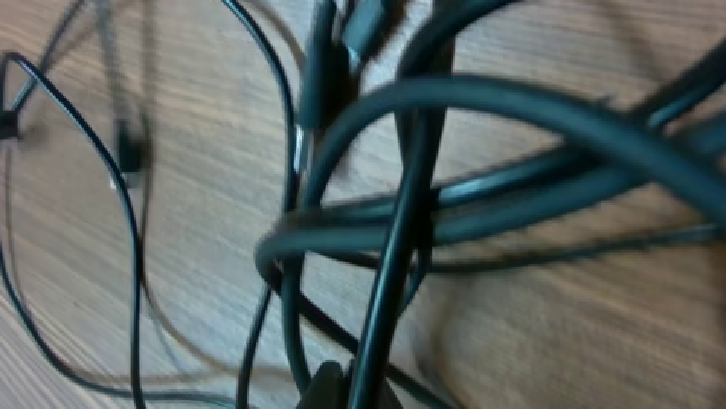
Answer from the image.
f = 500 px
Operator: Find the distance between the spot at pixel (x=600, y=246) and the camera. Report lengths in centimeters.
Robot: about 11.8 cm
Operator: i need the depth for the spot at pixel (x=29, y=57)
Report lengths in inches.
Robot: about 9.5 in
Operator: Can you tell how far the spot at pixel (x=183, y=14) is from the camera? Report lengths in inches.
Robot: about 7.2 in
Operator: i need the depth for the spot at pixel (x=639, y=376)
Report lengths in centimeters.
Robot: about 11.6 cm
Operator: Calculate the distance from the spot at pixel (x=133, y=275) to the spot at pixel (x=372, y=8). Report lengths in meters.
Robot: about 0.150 m
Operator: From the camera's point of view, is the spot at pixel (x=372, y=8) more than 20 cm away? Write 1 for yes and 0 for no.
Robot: 0
